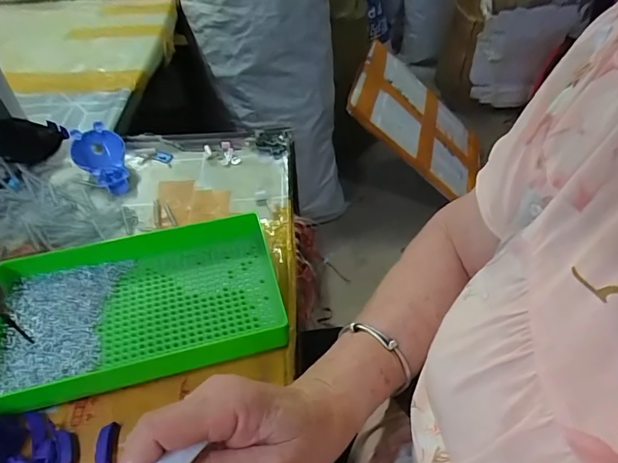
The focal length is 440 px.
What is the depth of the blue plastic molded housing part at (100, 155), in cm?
52.7
